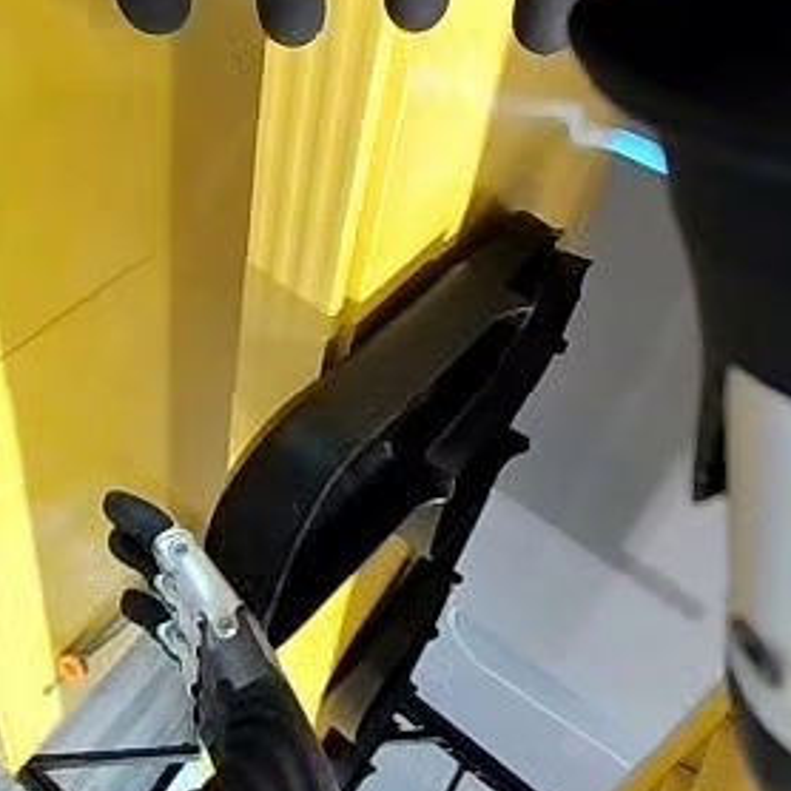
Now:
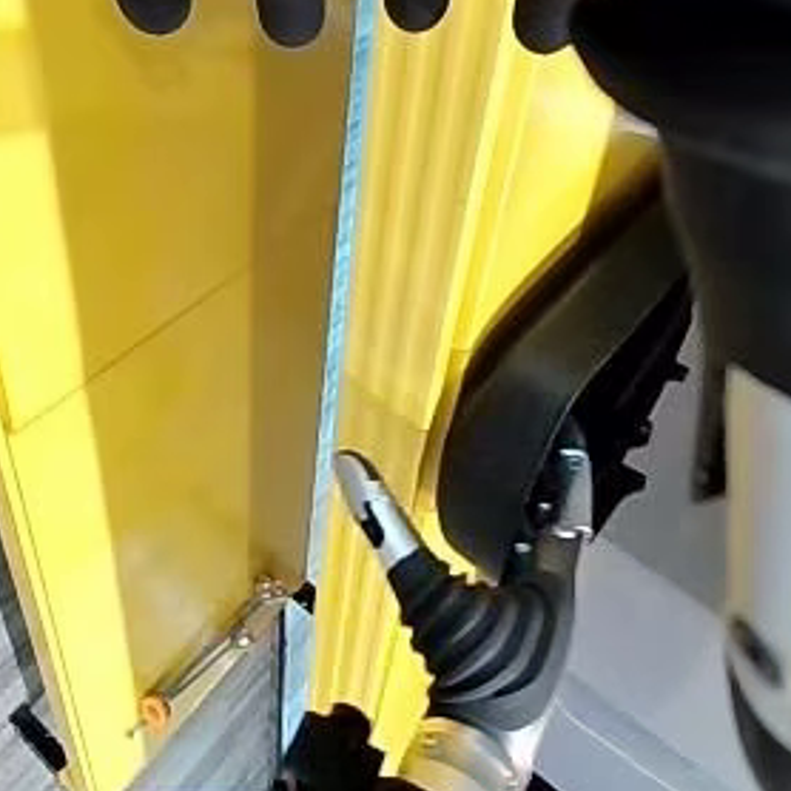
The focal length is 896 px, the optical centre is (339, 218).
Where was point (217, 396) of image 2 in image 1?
[134, 369]
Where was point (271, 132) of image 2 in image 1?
[189, 115]
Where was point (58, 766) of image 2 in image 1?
out of view
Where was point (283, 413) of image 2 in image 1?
[199, 384]
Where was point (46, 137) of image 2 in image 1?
out of view
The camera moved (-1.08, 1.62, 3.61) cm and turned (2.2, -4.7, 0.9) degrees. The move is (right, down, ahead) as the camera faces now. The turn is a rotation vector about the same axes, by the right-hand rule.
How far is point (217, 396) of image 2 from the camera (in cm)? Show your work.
Match in image 1: (134, 369)
Lens distortion: small
Corrected for the turn = (134, 369) rotated by (-2.2, 4.7, -0.9) degrees = (212, 405)
Disparity in y = 405 - 396 = 9 px, too small to triangulate
Depth by eye ≈ 91.7 cm
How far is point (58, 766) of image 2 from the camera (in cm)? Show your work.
Match in image 1: out of view, so can't triangulate
Depth by eye ≈ 124.8 cm
